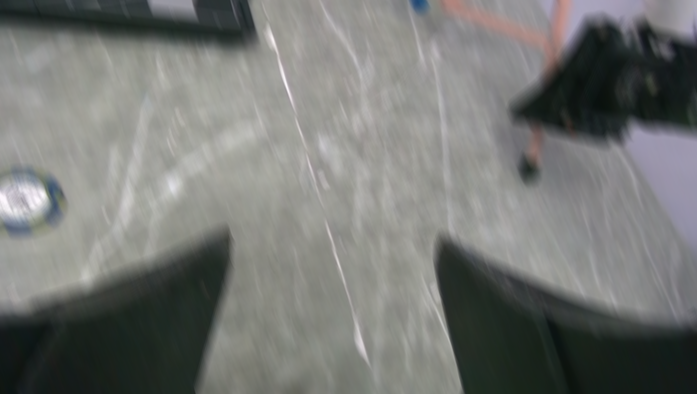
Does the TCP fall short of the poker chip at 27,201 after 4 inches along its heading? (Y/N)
N
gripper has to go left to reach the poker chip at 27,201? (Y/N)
Y
